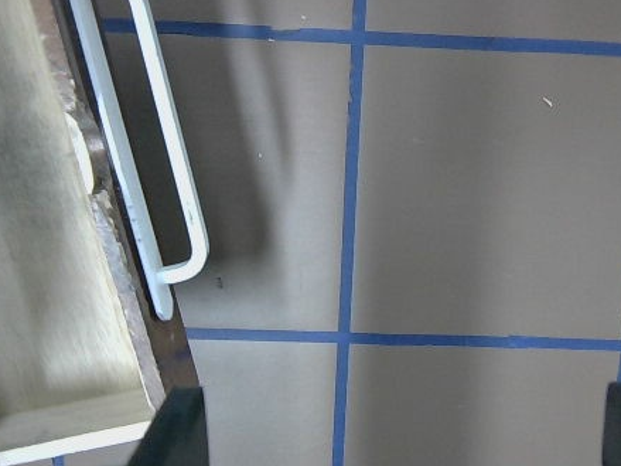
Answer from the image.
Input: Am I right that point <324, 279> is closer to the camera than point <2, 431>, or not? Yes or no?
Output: No
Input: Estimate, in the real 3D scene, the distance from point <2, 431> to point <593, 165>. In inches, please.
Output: 17.7
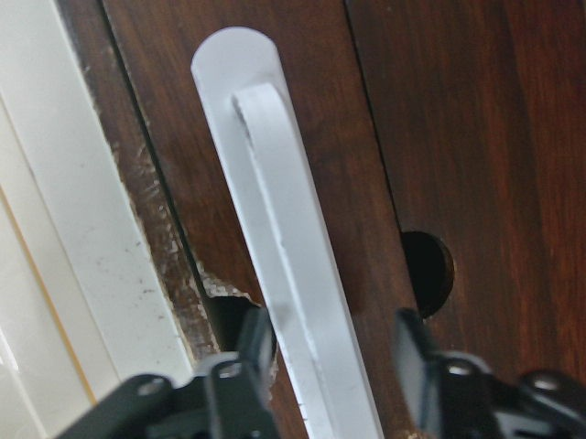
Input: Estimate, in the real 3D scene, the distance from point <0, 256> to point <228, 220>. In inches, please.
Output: 3.2
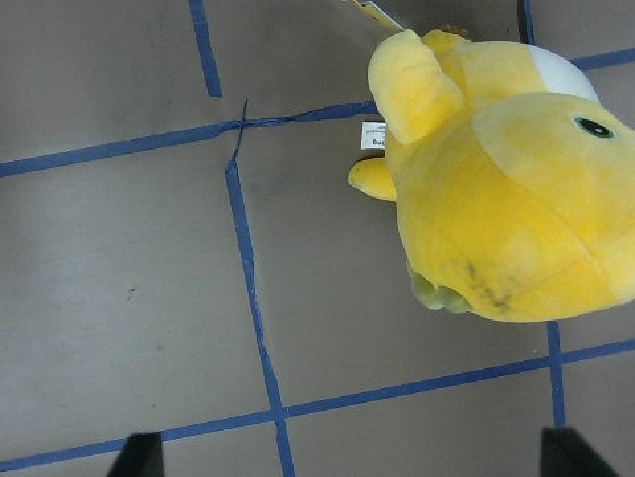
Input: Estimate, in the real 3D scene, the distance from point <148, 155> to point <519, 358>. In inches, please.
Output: 13.3
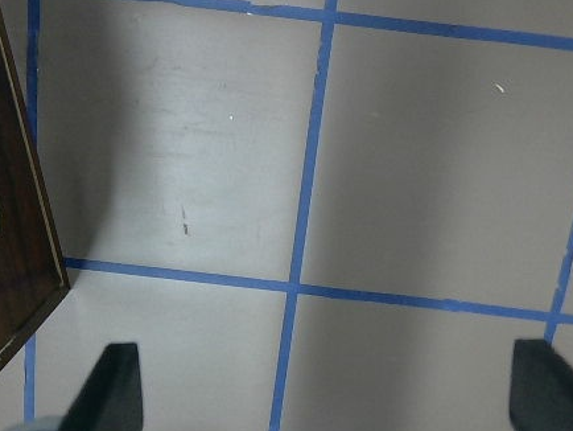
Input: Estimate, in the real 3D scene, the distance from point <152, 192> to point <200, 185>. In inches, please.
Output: 1.6
